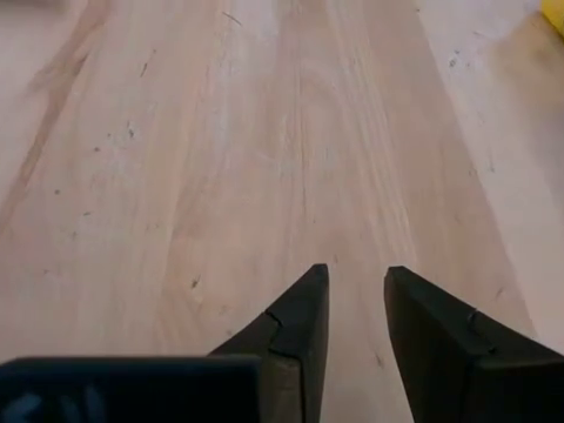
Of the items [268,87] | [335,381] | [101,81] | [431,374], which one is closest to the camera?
[431,374]

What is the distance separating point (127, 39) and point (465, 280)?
18.0cm

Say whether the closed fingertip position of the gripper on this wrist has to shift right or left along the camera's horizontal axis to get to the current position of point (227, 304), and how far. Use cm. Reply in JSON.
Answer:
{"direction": "left", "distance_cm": 3.8}

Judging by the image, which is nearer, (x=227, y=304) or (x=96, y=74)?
(x=227, y=304)

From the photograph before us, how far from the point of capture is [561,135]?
230 mm

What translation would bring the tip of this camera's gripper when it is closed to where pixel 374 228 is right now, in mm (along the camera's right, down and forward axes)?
(16, -13, 44)

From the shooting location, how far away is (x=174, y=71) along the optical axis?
175 millimetres

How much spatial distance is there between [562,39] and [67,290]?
418 mm

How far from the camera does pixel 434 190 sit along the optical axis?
0.564ft

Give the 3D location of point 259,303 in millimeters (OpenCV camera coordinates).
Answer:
(-7, 29, 123)

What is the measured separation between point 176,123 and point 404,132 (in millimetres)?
110

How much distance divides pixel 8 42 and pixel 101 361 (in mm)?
173

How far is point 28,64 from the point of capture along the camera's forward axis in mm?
157

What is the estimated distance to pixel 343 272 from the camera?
0.137 meters

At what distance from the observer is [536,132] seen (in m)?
0.224

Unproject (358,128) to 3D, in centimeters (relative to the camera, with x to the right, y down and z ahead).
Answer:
(3.7, -4.0, 18.3)

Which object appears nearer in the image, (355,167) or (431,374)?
(431,374)

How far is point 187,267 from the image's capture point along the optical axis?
12.5cm

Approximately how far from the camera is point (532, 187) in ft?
0.632

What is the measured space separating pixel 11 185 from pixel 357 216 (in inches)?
4.64

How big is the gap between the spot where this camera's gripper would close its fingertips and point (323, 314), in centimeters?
2.8

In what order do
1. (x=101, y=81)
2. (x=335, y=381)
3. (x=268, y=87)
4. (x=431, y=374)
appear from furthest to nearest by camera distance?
(x=268, y=87)
(x=101, y=81)
(x=335, y=381)
(x=431, y=374)

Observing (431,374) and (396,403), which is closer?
(431,374)

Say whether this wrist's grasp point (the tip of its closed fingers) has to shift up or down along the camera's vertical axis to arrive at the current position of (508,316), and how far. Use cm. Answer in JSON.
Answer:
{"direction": "down", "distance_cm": 2.2}

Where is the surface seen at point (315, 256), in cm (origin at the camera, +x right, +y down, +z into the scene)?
(1.2, 1.6, 13.8)

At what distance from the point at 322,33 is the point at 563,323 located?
19.3cm

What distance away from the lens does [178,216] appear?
134 mm
